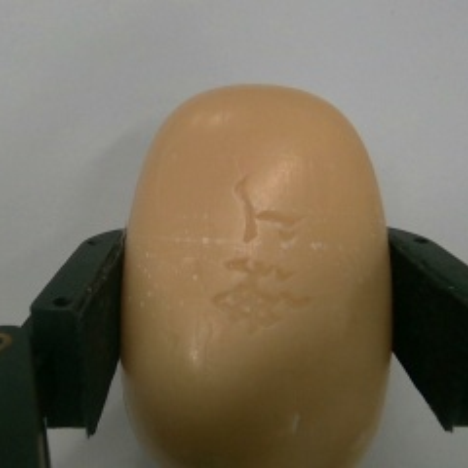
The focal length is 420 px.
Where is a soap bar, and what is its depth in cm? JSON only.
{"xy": [256, 307], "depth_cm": 7.6}
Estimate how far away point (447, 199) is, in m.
0.14
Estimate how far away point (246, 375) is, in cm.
7.3
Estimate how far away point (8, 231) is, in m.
0.13
